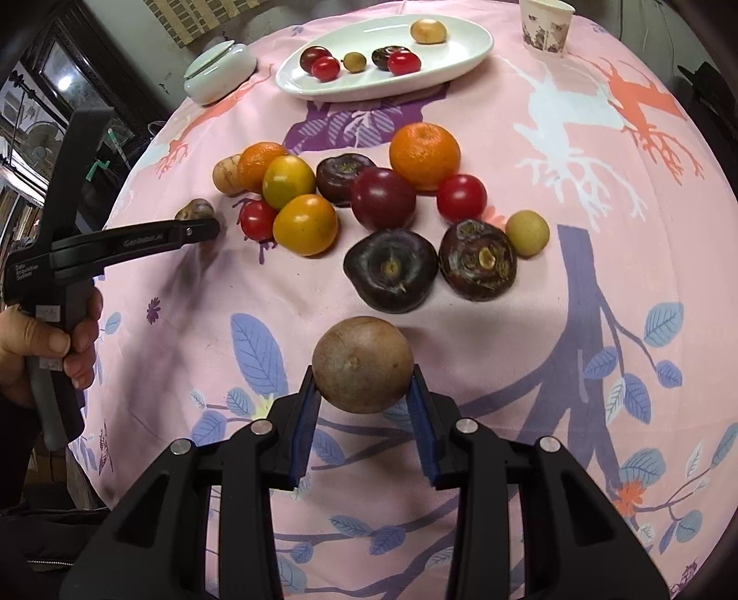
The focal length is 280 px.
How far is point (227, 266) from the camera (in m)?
0.207
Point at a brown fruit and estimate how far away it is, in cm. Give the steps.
Position in the image: (362, 359)
Endpoints: (312, 365), (413, 365)
Apparent span = 413 - 312 = 101 px
Actual span ~ 3.9 cm
Distance = focal length * actual span / apparent span = 280 * 3.9 / 101 = 10.8 cm
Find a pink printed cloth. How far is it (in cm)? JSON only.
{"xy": [608, 349], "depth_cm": 11.4}
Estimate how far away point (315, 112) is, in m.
0.241
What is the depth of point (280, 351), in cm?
17.0
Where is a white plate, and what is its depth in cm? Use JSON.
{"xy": [444, 67], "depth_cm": 16.8}
